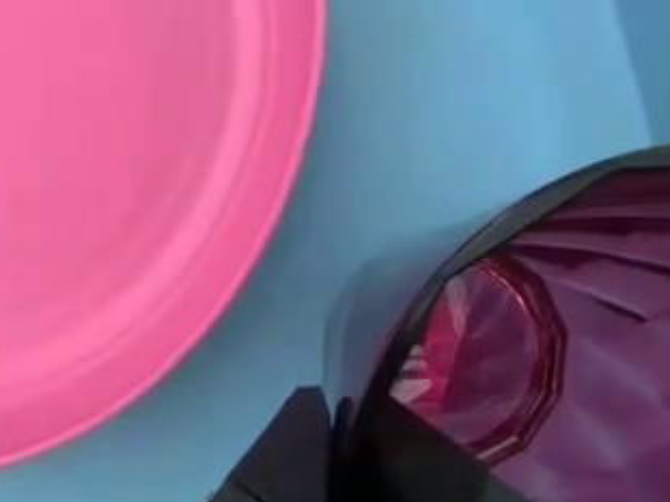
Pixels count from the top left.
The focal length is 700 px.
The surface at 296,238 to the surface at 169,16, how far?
7.5 cm
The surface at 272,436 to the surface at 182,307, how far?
11.2 cm
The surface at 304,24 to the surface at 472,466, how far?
14.1 cm
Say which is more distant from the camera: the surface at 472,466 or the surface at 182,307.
The surface at 182,307
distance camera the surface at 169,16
20.7 cm
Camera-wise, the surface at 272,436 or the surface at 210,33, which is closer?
The surface at 272,436
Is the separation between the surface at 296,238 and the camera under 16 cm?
No
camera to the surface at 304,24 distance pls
18.8 cm
